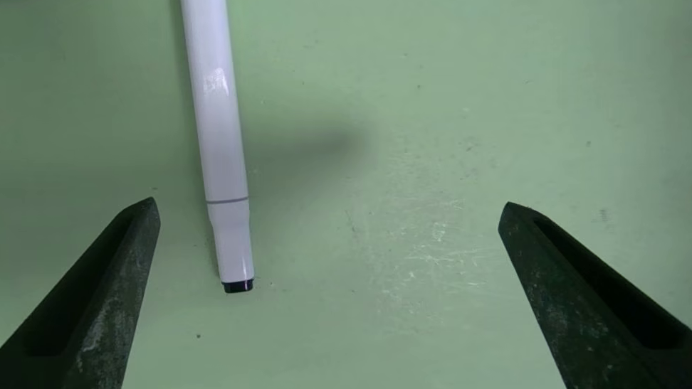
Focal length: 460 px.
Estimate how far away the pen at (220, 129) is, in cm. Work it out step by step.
Physical span ~ 1.6 cm
Edges: (197, 132), (240, 128)
Span in pixels = sqrt((240 - 197)**2 + (132 - 128)**2) = 43 px
Distance = focal length * physical span / span in pixels = 460 * 1.6 / 43 = 17.1 cm
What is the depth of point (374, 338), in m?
0.203
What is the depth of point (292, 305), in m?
0.196
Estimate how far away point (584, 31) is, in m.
0.184
